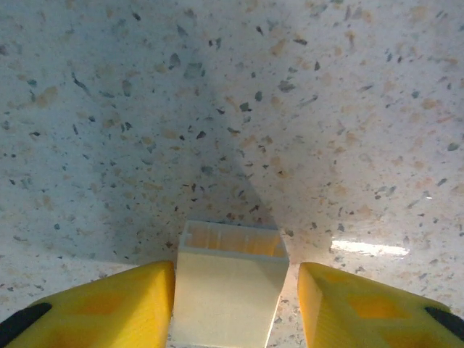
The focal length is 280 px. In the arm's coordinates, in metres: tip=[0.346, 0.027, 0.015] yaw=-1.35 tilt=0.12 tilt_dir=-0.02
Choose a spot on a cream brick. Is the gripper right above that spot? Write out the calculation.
Cream brick: pixel (228, 297)
Going straight down, the gripper lands at: (235, 277)
Error right in the image ~ -0.003 m
Error up in the image ~ 0.002 m
Image right, in the arm's axes = (cos(yaw), sin(yaw)) = (cos(-1.35), sin(-1.35)) = (0.219, -0.976)
Image up, in the arm's axes = (-sin(yaw), cos(yaw)) = (0.976, 0.219)
Move = error right * image right + error up * image up = -0.003 * (0.219, -0.976) + 0.002 * (0.976, 0.219) = (0.001, 0.003) m
Goal = tip + move = (0.346, 0.027) + (0.001, 0.003) = (0.347, 0.030) m
Distance to move = sqrt(0.001**2 + 0.003**2) = 0.003 m
Lined up (within 0.02 m)? 0.003 < 0.02, so yes
